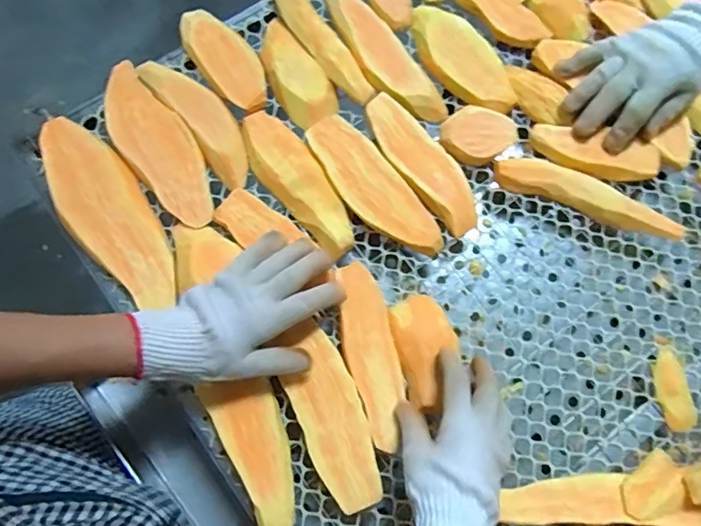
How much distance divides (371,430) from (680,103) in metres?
0.459

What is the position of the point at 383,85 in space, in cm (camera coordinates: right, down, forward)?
(3.6, -19.4, 57.2)

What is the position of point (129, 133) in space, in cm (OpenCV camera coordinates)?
(-22.6, -13.3, 54.7)

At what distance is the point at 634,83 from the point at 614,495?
39.9 cm

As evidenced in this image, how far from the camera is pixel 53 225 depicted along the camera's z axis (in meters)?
1.429

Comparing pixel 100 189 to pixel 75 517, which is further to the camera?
pixel 100 189

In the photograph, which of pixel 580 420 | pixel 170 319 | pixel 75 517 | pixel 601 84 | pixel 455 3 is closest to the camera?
pixel 75 517

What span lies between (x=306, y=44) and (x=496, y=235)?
0.947 feet

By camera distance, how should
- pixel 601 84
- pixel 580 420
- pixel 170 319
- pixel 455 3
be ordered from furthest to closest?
pixel 455 3, pixel 601 84, pixel 580 420, pixel 170 319

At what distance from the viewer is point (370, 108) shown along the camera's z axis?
1.858 ft

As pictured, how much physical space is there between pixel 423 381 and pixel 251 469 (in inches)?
6.77

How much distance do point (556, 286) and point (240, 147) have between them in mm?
363

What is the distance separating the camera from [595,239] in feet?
1.790

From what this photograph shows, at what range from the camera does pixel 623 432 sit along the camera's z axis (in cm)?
48.7

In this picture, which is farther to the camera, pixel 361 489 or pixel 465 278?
pixel 465 278

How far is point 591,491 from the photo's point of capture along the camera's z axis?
1.511ft

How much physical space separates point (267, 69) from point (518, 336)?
1.262 ft

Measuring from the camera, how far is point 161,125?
0.547 metres

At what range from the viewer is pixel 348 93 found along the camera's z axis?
56.6 cm

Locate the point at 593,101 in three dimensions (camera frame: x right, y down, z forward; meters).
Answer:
(0.257, -0.171, 0.547)

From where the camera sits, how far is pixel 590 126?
549mm

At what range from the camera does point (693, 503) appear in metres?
0.443
